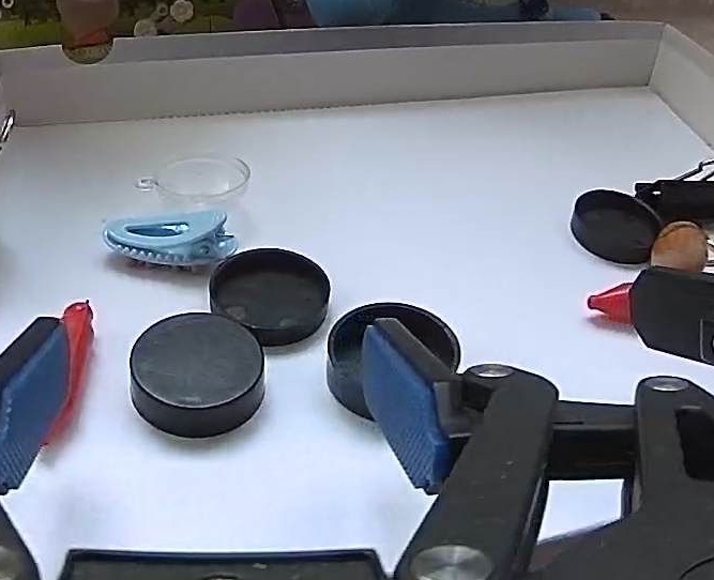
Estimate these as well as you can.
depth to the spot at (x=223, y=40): 295 millimeters.
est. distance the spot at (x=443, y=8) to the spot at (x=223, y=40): 105 millimeters.
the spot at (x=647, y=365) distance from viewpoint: 223 millimeters.
